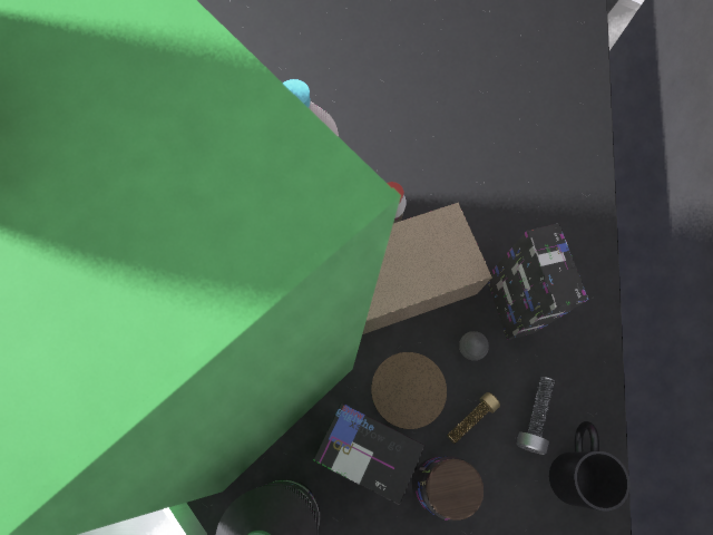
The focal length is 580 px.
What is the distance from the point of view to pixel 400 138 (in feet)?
2.948

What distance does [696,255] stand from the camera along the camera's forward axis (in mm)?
856

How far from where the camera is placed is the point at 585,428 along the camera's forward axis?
2.377 feet

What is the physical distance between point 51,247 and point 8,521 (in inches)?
4.34

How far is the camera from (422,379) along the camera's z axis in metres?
0.778

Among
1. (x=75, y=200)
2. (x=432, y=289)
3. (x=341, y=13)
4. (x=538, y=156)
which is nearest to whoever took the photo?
(x=75, y=200)

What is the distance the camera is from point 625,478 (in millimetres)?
679

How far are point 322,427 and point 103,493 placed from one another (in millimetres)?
496

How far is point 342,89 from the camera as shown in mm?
922

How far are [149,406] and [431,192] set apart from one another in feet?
2.258

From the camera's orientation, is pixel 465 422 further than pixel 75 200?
Yes

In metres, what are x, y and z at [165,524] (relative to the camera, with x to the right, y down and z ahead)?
(-0.234, 0.314, 0.708)

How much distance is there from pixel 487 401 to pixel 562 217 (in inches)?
12.10

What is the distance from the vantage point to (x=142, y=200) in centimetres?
26.4

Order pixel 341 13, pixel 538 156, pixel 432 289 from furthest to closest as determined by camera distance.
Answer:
pixel 341 13 → pixel 538 156 → pixel 432 289

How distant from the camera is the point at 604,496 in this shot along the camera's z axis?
2.343ft

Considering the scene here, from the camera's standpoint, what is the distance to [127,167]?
268 millimetres

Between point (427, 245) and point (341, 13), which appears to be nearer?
point (427, 245)

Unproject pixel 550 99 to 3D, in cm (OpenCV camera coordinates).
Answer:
(31.4, -27.1, 93.5)

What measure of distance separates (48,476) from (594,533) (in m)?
0.706

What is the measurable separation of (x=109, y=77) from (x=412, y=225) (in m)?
0.520

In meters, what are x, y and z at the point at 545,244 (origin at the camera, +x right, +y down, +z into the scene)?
(0.214, -0.026, 0.656)

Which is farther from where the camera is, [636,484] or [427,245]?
[636,484]
